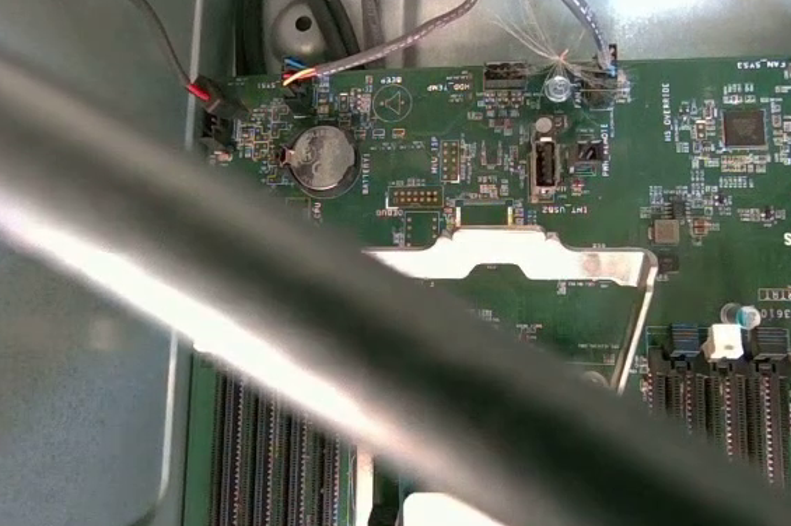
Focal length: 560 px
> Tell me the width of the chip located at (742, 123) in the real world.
0.011 metres
